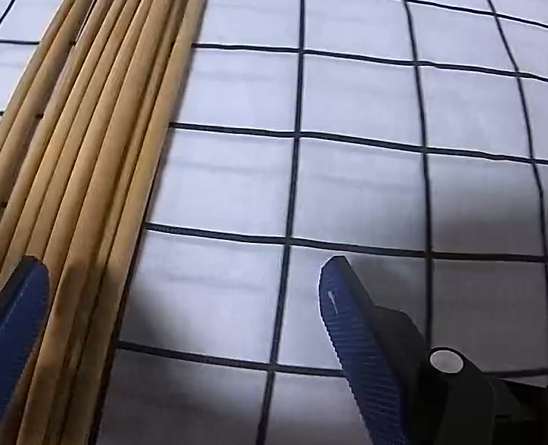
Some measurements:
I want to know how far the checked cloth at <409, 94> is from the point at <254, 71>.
around 6.0 centimetres
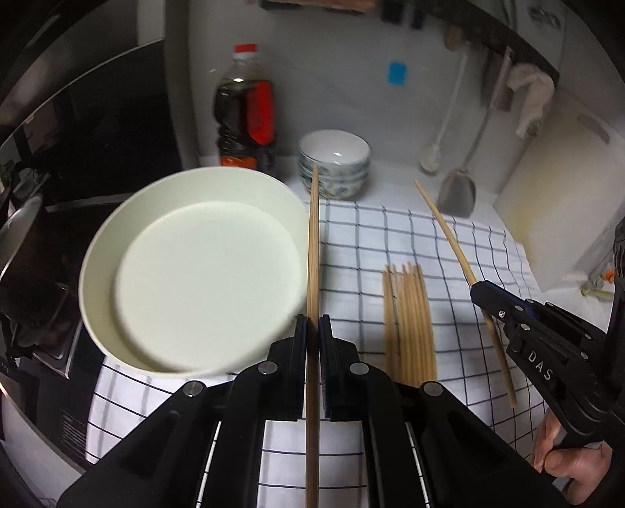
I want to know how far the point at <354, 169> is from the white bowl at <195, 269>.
around 26.3 centimetres
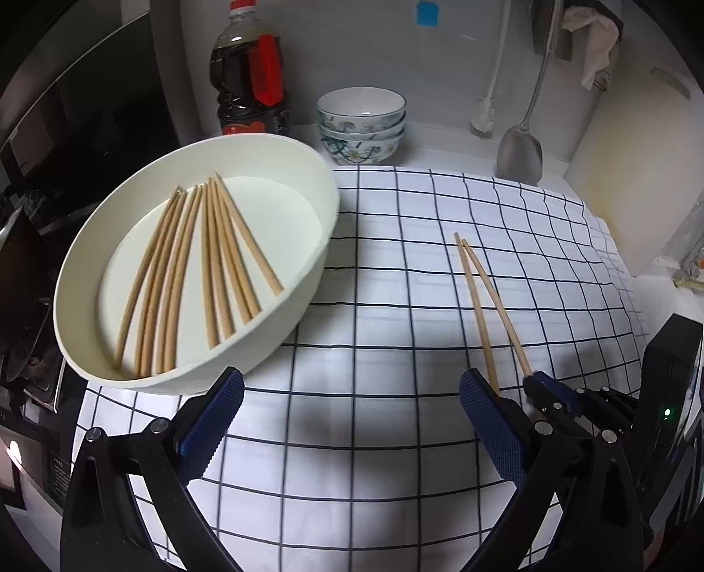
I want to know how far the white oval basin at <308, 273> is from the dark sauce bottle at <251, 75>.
around 27.4 centimetres
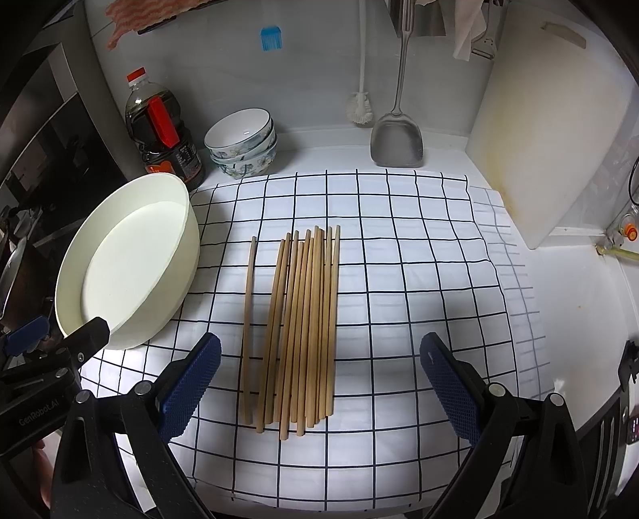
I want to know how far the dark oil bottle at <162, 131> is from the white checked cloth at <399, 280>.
around 41.6 centimetres
